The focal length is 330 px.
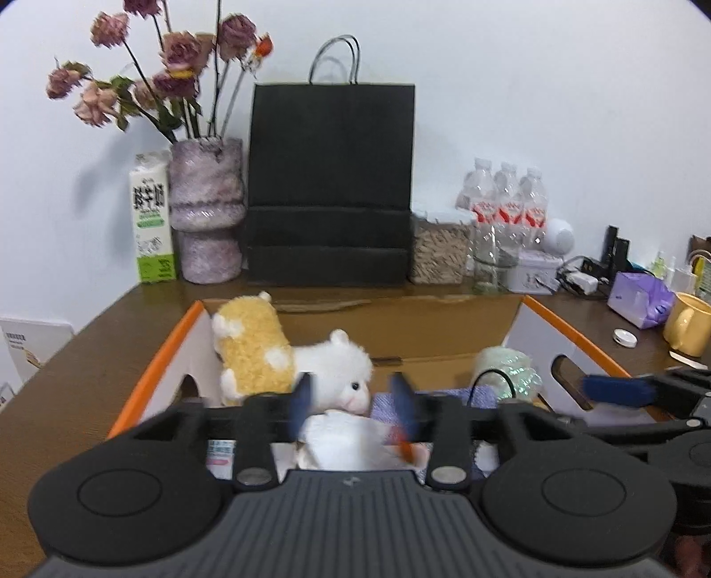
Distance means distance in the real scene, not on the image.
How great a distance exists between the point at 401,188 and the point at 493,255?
19.7 cm

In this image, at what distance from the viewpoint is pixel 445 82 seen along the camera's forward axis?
0.514m

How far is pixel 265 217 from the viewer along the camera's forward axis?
491 mm

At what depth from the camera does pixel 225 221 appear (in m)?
0.490

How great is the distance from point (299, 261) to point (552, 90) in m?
0.642

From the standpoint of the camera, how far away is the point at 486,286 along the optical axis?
1.743 feet

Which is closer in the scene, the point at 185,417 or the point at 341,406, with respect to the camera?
the point at 185,417

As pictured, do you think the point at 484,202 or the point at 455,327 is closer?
the point at 455,327

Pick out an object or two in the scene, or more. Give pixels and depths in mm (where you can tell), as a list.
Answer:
- black paper bag [331,182]: 480 mm
- yellow plush [253,347]: 230 mm
- white plush [342,369]: 246 mm
- yellow mug [689,325]
- milk carton [153,218]: 490 mm

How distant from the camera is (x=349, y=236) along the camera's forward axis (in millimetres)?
508

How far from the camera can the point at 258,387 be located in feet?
0.697

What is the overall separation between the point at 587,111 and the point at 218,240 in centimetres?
82.7

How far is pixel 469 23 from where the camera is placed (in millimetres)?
459

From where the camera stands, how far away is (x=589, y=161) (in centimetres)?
57.5

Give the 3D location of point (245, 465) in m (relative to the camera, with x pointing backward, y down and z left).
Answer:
(-0.063, 0.036, 0.023)

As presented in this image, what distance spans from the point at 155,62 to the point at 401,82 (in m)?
0.494

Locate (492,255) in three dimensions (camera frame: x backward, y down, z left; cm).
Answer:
(-53.0, -7.2, -23.8)
